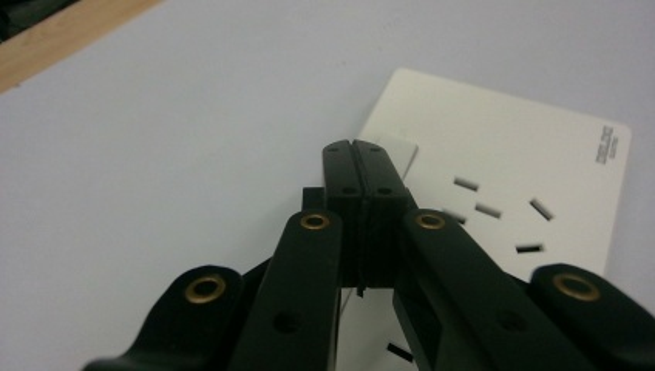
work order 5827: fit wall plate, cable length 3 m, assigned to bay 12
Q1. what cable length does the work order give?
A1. the work order gives a cable length of 3 m.

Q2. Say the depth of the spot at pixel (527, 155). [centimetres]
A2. around 11.6 cm

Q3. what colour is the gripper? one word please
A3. black

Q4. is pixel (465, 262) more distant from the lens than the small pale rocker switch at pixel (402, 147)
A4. nope

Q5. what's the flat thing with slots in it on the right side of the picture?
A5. it's a white power socket plate.

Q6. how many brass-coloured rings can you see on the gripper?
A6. four of them

